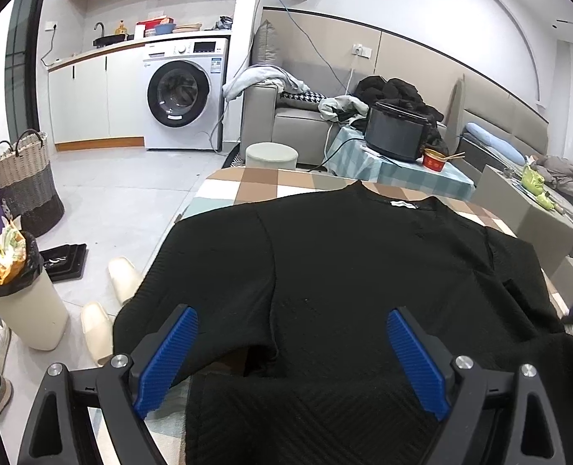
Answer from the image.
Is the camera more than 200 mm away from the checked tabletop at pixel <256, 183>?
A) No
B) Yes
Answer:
B) Yes
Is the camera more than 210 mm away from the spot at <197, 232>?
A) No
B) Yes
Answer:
B) Yes
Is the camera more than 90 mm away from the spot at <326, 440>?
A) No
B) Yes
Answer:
B) Yes
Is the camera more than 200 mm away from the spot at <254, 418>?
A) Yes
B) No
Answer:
B) No
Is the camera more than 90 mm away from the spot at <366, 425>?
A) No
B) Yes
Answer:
B) Yes
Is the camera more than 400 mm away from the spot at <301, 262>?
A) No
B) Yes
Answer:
A) No
